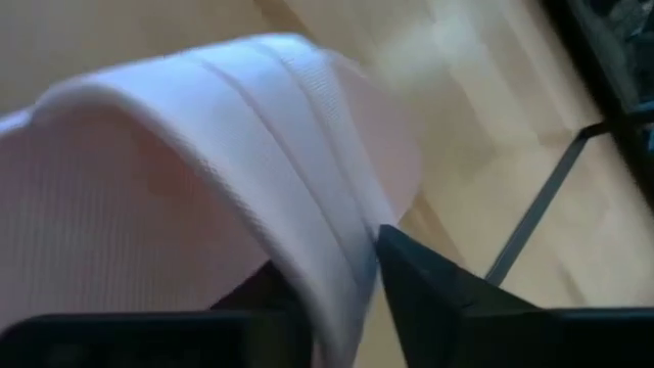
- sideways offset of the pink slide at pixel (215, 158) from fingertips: 1.4 inches to the left.
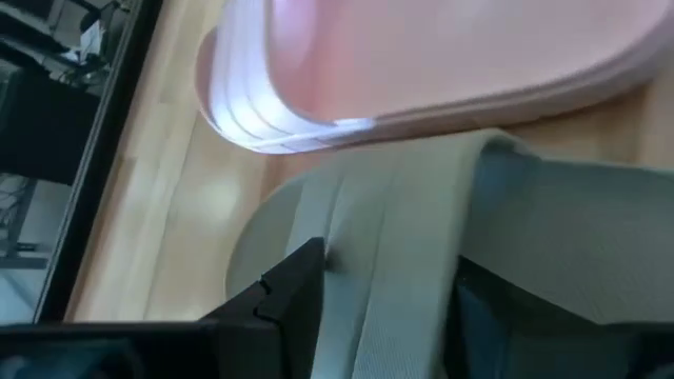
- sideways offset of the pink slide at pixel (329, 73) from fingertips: 0.6 inches to the left.
